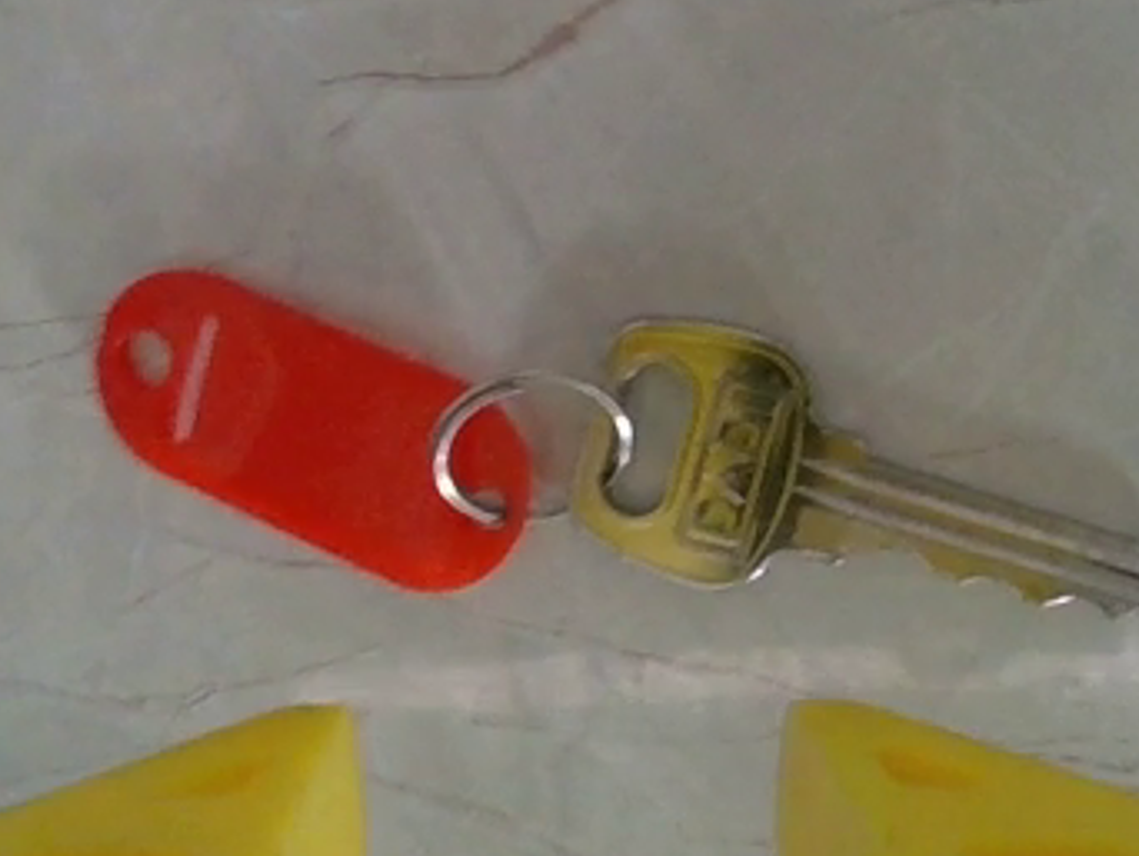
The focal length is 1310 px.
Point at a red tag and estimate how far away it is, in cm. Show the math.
Position in the image: (261, 404)
Endpoints: (104, 333), (522, 525)
Size in the image = √((522 - 104)² + (525 - 333)²) = 460 px
Actual size ≈ 4.8 cm
Depth = focal length × actual size / size in the image = 1310 × 4.8 / 460 = 13.7 cm
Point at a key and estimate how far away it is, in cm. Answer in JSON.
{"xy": [770, 481], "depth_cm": 11.8}
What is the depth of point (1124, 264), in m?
0.109
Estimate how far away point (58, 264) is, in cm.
13.7
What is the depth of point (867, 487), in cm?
11.7
